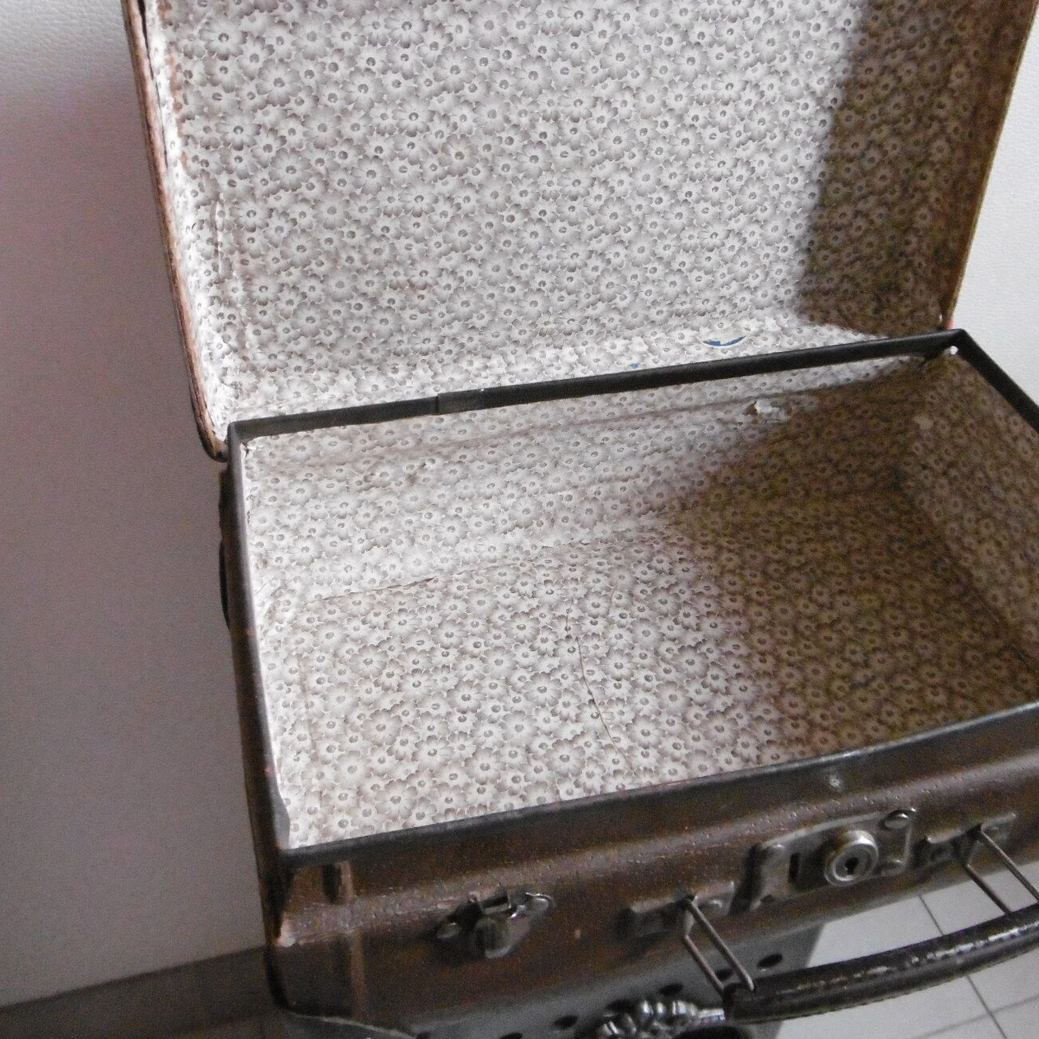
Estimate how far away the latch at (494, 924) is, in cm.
39.1
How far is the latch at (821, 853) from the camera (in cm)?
43.3
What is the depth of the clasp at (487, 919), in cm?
39.1
